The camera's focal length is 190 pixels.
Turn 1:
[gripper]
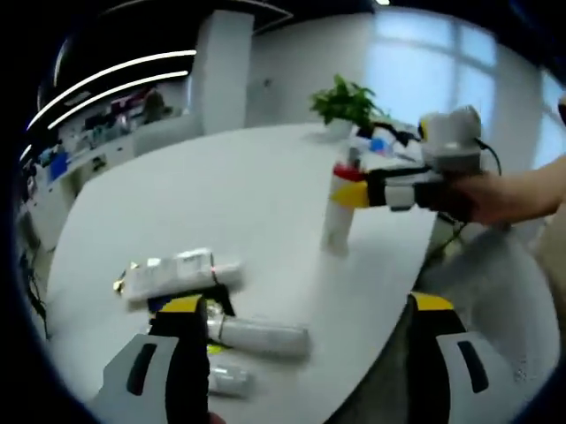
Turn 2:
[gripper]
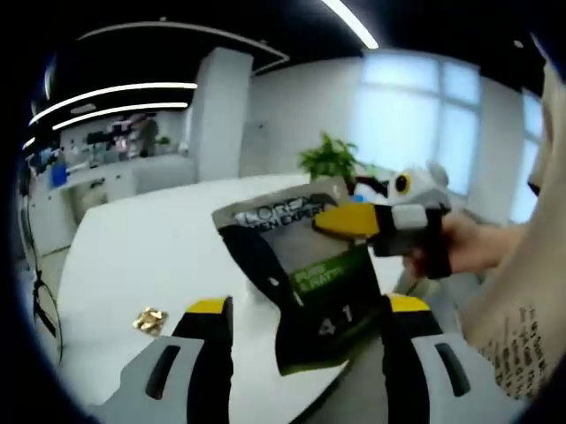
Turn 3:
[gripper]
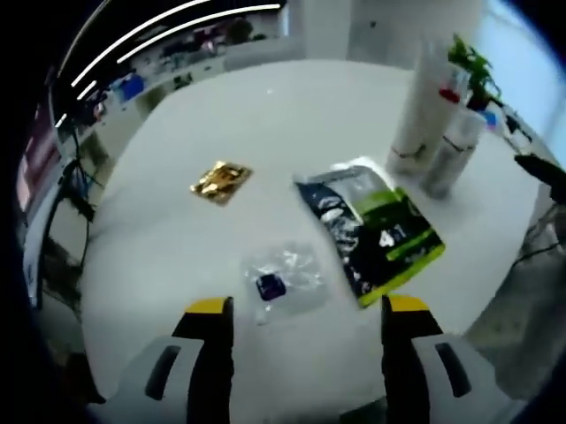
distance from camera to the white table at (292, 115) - 32 centimeters
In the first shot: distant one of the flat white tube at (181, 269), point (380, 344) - The flat white tube at (181, 269)
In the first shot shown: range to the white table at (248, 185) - 44 centimeters
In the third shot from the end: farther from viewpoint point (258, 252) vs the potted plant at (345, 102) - The potted plant at (345, 102)
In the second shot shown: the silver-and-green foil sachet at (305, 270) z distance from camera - 13 centimeters
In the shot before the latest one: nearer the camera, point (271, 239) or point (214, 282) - Point (271, 239)
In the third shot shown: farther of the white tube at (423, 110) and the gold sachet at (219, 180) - The gold sachet
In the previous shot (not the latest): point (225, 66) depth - 189 centimeters
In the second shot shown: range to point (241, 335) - 27 centimeters
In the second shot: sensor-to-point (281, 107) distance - 270 centimeters
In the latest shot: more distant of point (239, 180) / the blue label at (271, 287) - Point (239, 180)
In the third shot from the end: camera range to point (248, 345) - 14 centimeters
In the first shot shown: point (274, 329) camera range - 15 centimeters
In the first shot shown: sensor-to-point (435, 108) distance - 139 centimeters
